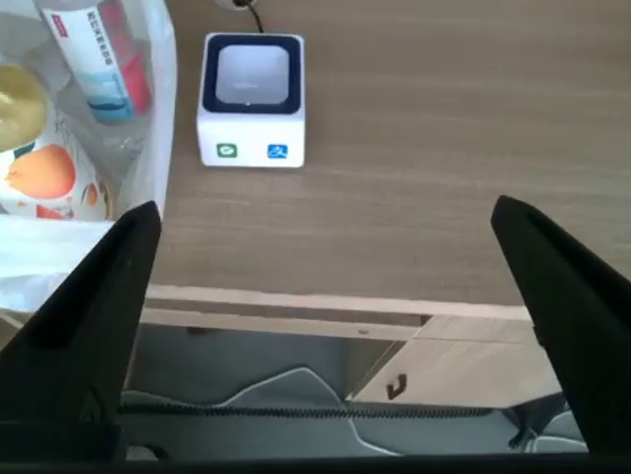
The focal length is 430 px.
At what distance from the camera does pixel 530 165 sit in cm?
48.2

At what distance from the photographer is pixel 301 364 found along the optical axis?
1.04 metres

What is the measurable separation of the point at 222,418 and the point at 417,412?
0.46 meters

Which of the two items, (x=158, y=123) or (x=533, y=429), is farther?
(x=533, y=429)

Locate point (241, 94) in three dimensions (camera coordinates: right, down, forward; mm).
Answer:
(-68, -129, 384)

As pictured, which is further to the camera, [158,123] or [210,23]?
[210,23]

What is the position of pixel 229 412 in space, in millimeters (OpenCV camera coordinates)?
(-197, 400, 965)

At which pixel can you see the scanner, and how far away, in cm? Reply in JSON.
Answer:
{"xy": [253, 98], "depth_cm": 38.4}

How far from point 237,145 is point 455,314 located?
24.1 centimetres

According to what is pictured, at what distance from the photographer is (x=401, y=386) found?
0.70m

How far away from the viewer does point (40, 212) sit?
0.947 feet

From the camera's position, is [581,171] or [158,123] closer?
[158,123]

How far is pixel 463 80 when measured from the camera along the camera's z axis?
1.787ft

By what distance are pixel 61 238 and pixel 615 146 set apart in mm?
587

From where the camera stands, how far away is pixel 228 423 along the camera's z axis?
37.53 inches

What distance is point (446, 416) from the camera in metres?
1.05

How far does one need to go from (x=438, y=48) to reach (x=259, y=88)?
0.30 meters

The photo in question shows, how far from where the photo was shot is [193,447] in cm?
91.9
